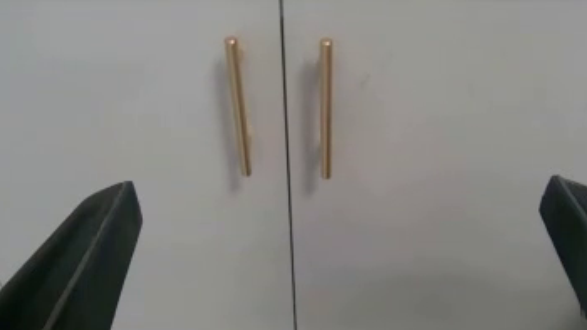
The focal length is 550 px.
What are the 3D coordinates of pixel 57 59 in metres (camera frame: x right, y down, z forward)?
(-0.217, -0.096, 0.519)

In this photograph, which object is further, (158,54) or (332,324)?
(332,324)

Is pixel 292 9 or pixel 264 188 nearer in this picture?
pixel 292 9

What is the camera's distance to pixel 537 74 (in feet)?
1.659

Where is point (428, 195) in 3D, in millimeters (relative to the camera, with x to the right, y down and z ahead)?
(146, 34, 599)

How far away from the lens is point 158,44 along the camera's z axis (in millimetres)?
505

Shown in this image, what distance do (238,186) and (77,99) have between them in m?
0.182

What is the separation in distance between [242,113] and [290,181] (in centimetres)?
11.9

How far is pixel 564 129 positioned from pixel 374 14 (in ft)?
0.745

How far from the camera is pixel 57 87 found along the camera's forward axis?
1.763 ft

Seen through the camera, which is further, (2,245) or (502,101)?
(2,245)

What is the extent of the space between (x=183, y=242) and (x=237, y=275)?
0.084 metres

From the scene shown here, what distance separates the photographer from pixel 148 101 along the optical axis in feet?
1.775

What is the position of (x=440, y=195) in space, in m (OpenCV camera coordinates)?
(0.159, 0.034, 0.598)

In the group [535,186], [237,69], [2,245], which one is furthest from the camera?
[2,245]

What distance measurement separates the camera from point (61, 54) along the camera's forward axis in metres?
0.516

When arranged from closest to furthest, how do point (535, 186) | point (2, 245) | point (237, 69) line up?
point (237, 69) < point (535, 186) < point (2, 245)

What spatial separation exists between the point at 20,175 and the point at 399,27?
1.408ft

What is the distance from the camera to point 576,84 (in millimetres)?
510

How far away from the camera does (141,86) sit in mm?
532

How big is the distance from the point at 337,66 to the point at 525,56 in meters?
0.167

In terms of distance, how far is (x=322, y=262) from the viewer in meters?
0.670

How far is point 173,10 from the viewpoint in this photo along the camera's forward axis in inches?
19.07
